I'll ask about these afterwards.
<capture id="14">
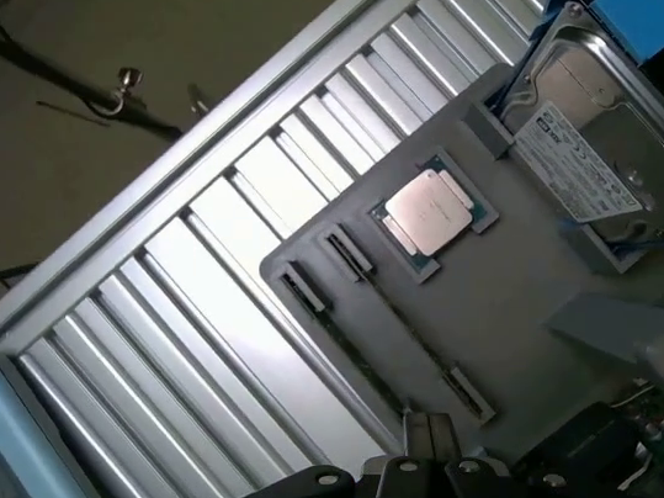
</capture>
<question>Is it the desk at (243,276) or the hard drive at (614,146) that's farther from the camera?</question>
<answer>the desk</answer>
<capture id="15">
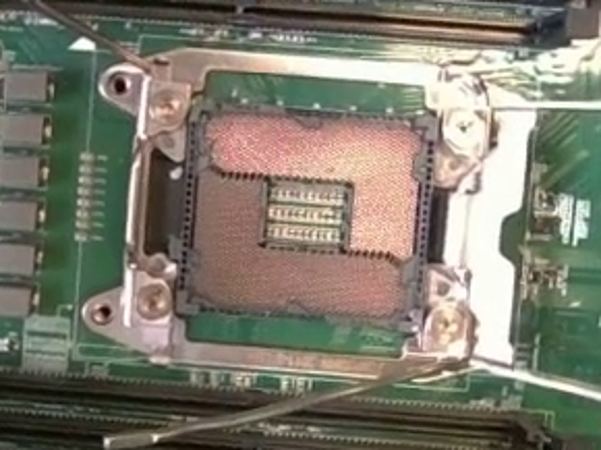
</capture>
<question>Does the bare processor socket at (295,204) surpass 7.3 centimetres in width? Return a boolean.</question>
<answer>false</answer>
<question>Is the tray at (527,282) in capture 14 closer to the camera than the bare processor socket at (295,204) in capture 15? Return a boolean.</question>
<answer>false</answer>
